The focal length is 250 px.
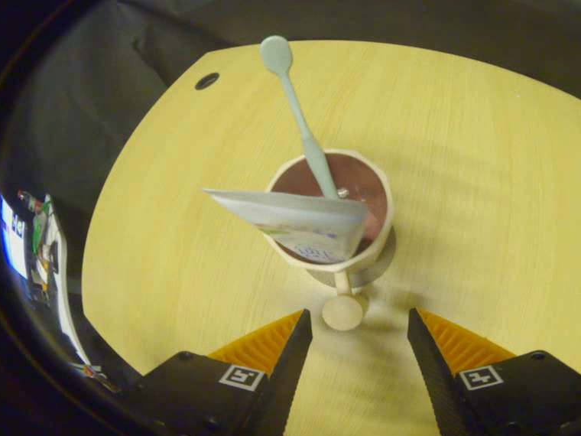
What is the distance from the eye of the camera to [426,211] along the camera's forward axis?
0.642ft

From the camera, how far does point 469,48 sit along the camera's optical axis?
0.732 ft

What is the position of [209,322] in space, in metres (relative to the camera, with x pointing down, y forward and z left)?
(0.117, 0.231, 0.090)

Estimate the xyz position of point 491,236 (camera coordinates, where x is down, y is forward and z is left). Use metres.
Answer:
(0.018, 0.167, -0.171)

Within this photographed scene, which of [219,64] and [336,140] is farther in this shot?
[219,64]

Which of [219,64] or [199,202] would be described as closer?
[199,202]

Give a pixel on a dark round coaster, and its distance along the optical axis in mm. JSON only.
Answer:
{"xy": [387, 258], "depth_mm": 195}

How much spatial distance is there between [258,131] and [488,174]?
0.258 metres

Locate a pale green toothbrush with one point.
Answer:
(300,117)

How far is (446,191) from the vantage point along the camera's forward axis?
19.5 centimetres

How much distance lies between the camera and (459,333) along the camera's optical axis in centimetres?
8.9

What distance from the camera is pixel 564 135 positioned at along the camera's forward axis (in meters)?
0.154

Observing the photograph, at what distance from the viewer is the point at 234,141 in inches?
11.55

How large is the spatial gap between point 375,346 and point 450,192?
0.170 m

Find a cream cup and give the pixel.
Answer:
(378, 190)

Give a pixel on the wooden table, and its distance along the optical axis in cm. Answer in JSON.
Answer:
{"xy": [522, 178], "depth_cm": 16.8}

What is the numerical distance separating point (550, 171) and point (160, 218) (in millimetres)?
465

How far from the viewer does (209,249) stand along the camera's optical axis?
0.255 metres

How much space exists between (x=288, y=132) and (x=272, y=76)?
0.142 m

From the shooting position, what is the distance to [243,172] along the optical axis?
27.1 cm

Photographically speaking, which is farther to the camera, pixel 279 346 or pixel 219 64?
pixel 219 64

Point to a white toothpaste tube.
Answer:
(296, 222)
